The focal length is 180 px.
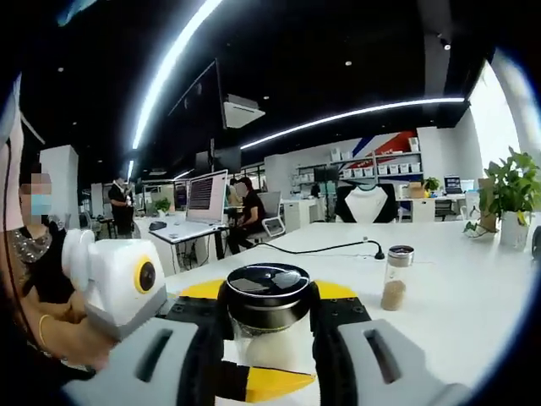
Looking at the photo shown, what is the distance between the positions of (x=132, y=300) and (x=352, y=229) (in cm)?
103.7

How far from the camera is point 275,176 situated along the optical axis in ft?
19.50

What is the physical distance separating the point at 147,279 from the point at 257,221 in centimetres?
210.8

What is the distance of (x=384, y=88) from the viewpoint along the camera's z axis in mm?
2383

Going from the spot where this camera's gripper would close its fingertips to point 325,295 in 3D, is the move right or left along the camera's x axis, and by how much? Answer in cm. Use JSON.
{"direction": "right", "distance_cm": 1.9}

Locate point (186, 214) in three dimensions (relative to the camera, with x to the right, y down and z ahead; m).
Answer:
(-0.467, 0.070, 0.934)

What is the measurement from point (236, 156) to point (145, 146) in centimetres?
375.6

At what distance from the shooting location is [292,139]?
551.6 centimetres

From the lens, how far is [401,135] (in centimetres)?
369.1

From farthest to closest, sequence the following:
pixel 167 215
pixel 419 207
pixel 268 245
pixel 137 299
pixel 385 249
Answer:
pixel 167 215, pixel 419 207, pixel 268 245, pixel 385 249, pixel 137 299

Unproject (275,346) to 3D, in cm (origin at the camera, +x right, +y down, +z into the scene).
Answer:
(0.4, 8.7, 8.1)

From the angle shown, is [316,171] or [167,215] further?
[316,171]

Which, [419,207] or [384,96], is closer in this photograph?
[419,207]

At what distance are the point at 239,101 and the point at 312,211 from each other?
109.68 inches

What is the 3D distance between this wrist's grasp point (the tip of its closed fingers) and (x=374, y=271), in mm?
429

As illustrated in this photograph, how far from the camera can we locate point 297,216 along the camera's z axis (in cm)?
351.7

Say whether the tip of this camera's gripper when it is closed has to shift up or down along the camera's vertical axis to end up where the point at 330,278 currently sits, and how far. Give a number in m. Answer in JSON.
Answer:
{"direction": "down", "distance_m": 0.152}

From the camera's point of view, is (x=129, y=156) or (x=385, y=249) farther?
(x=129, y=156)

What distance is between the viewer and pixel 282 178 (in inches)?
230.22

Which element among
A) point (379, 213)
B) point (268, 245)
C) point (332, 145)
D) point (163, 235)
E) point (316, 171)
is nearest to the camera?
point (163, 235)

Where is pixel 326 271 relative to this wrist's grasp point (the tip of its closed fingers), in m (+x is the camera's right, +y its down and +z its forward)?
(0.159, 0.150, 0.348)

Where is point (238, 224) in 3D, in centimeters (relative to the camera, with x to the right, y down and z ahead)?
(-39.1, 29.3, 229.5)

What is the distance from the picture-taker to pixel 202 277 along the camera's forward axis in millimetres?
494

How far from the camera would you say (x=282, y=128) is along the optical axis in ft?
14.79

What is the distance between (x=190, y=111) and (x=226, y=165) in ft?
4.37

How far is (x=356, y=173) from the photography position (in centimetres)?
468.3

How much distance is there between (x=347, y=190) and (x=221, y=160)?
1474 mm
